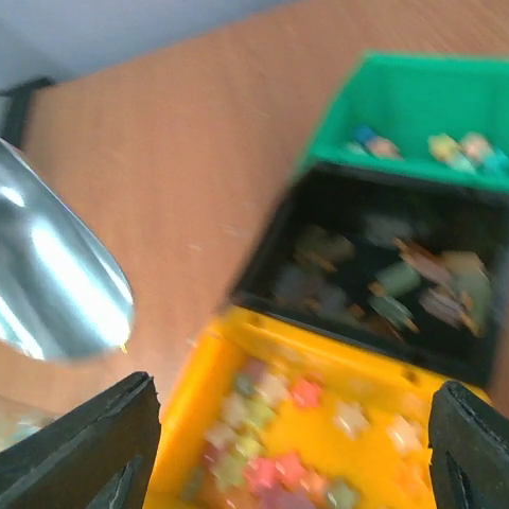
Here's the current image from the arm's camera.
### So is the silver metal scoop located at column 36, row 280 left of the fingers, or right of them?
left

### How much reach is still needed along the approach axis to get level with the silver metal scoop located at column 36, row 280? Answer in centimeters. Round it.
8 centimetres

